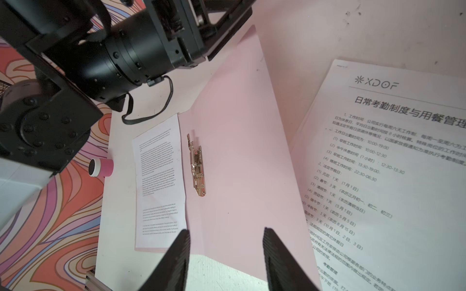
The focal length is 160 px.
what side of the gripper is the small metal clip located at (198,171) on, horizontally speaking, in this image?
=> left
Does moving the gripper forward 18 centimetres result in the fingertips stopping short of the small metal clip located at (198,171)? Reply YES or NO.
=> YES
